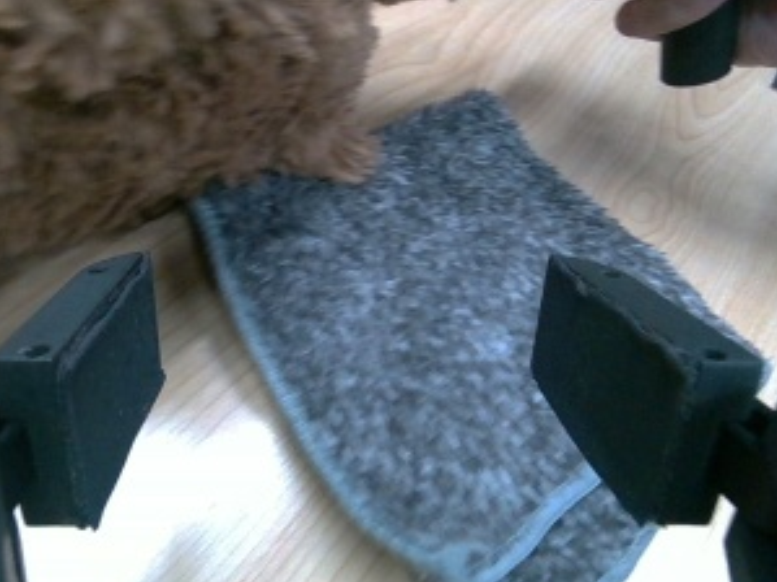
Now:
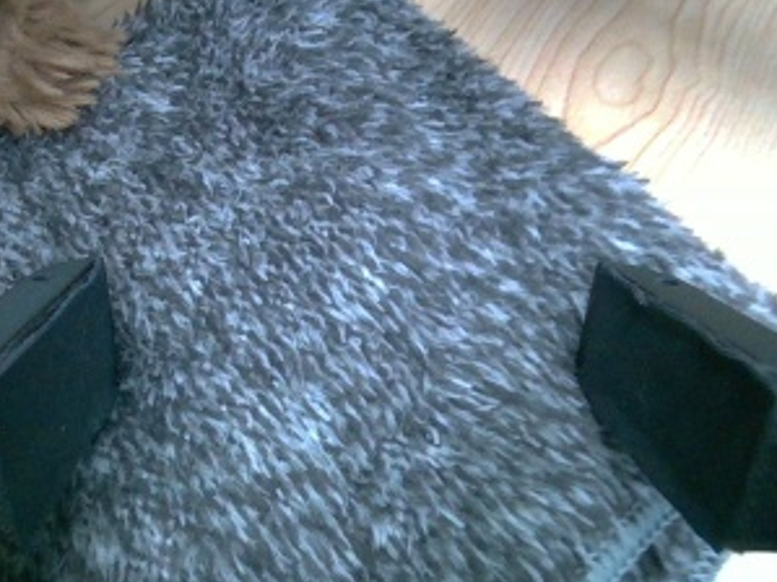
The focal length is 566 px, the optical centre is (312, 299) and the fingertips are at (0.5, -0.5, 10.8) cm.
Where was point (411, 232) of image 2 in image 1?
[541, 263]
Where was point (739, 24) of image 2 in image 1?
[709, 191]
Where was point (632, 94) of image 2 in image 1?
[648, 217]
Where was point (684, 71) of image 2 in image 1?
[678, 209]
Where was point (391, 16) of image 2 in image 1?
[519, 154]
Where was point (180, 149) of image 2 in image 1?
[418, 203]
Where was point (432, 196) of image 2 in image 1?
[549, 247]
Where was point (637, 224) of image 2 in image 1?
[661, 273]
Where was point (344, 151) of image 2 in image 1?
[504, 218]
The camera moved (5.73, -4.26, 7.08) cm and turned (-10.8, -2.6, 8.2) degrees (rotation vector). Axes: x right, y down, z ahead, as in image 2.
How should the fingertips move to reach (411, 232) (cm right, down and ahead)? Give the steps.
Same point in image 1: (541, 263)
Lens distortion: small
With the camera's turn undone = (541, 263) rotated by (10.8, 2.6, -8.2) degrees = (565, 115)
Parallax in x = 565 - 411 = 154 px
Pixels from centre = 565 - 312 = 253 px
Depth = (focal length · move right - pixels from centre · move ahead) / parallax = (566 · 5.73 - 253 · 7.08) / 154 = (3243.18 - 1791.24) / 154 = 1451.94 / 154 = 9.4 cm
Right of the camera = (x - centre x) · depth / focal length = (411 - 312) · 9.4 / 566 = 1.6 cm
Down from the camera = (y - centre y) · depth / focal length = (232 - 299) · 9.4 / 566 = -1.1 cm
Offset = (right, down, depth) - fingertips = (1.6, -1.1, 9.4) - (0.5, -0.5, 10.8) = (1.1, -0.6, -1.4) cm
Is that point where the fingertips would close? maybe
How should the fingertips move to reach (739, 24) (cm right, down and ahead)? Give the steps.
Same point in image 1: (709, 191)
Lens distortion: small
With the camera's turn undone = (709, 191) rotated by (10.8, 2.6, -8.2) degrees = (748, 4)
Parallax in y = 4 - 24 = -20 px
Pixels from centre = 4 - 299 = -295 px
Depth = (focal length · move down - pixels from centre · move ahead) / parallax = (566 · (-4.26) - (-295) · 7.08) / (-20) = (-2411.16 - (-2088.6)) / (-20) = -322.56 / (-20) = 16.1 cm
Right of the camera ≈ 12.3 cm
Down from the camera ≈ -7.9 cm
Offset = (right, down, depth) - fingertips = (12.3, -7.9, 16.1) - (0.5, -0.5, 10.8) = (11.8, -7.4, 5.3) cm
Is that point where the fingertips would close? no
